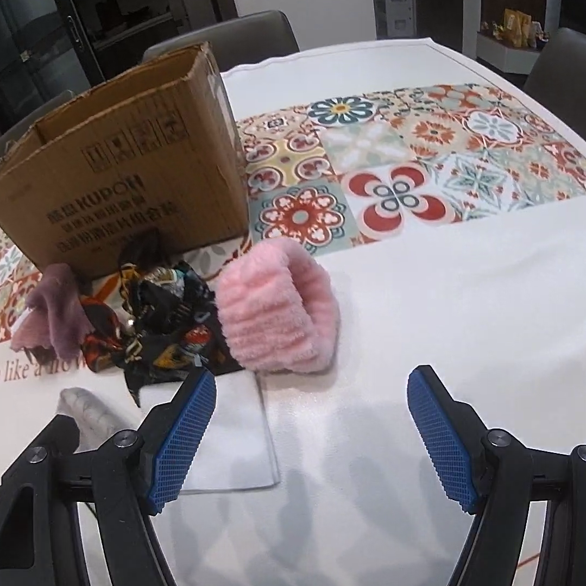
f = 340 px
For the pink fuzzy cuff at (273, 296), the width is 77 millimetres.
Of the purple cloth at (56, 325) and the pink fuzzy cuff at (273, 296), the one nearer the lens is the pink fuzzy cuff.
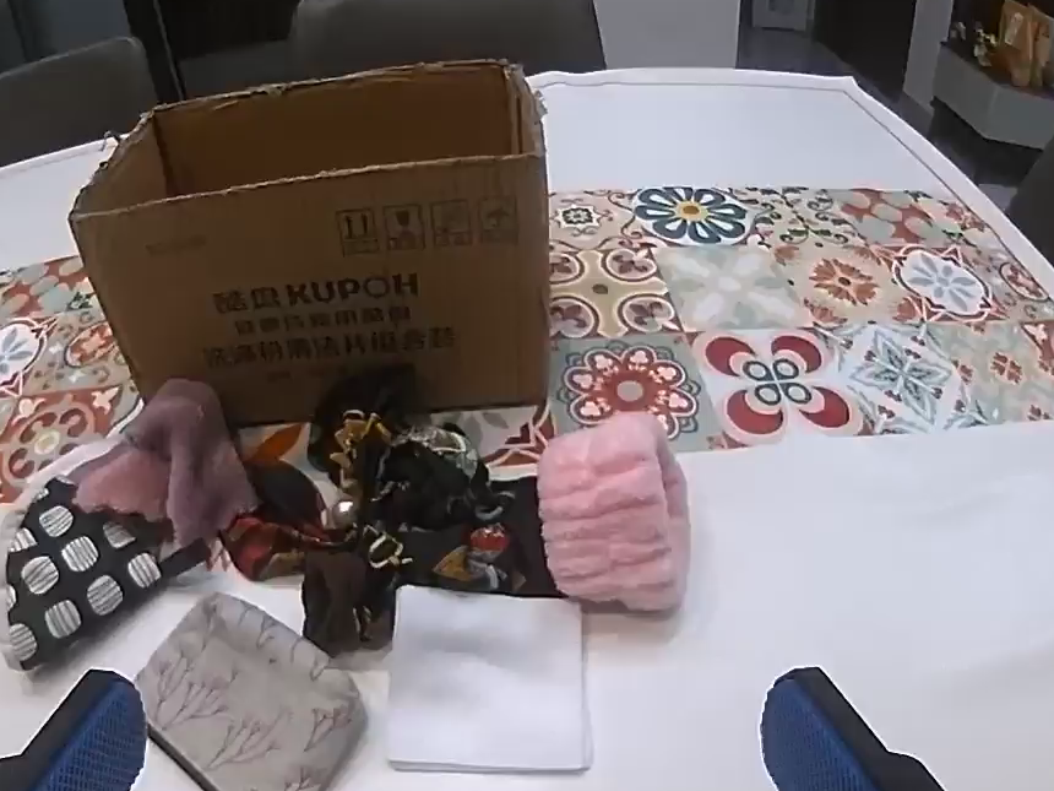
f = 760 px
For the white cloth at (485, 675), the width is 83 millimetres.
